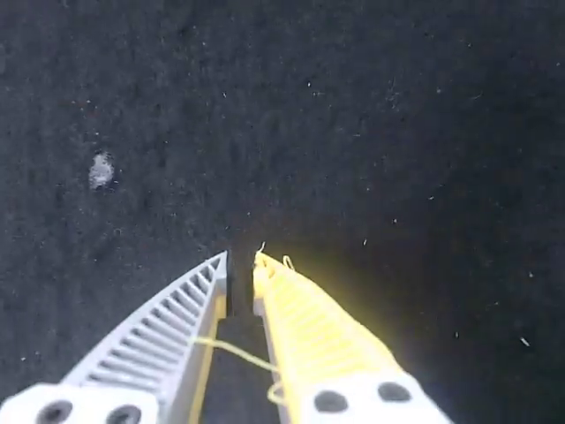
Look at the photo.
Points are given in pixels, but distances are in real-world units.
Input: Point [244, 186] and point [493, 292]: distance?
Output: 9.2 centimetres
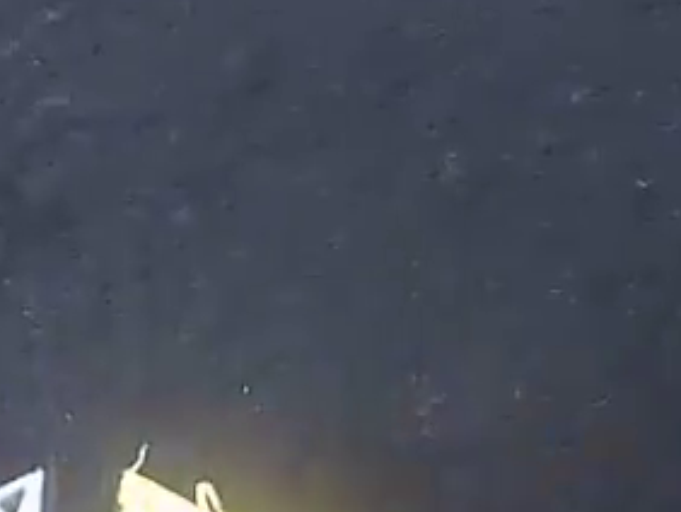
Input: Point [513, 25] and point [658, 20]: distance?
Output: 2.8 centimetres
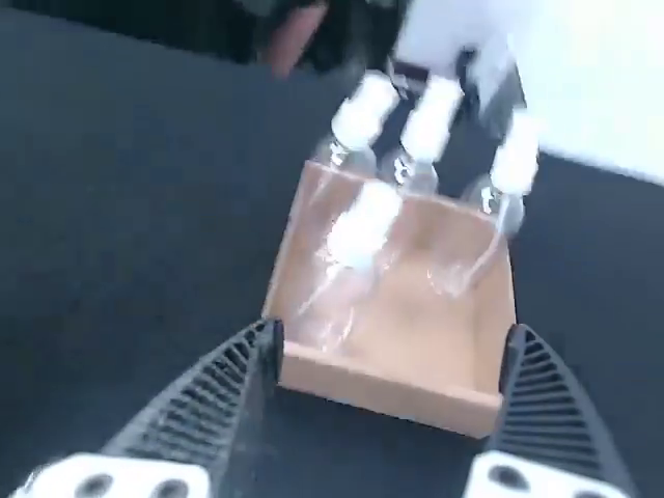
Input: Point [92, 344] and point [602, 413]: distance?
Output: 32.9 centimetres
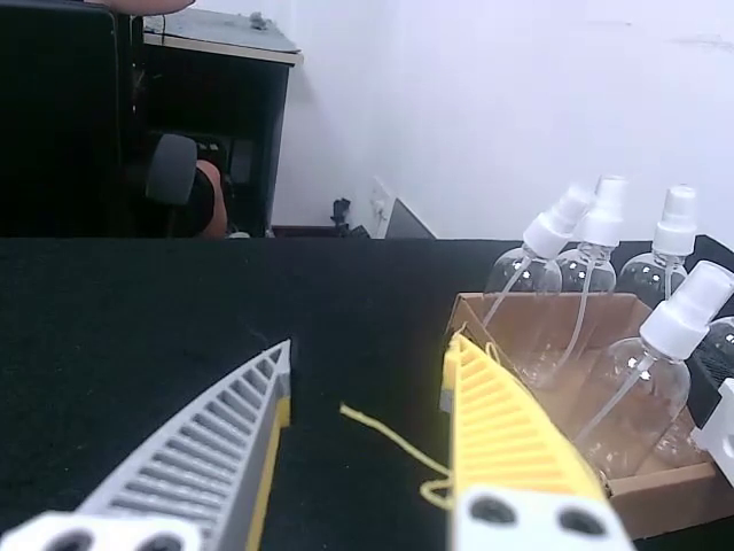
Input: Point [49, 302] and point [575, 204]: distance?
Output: 34.9 centimetres
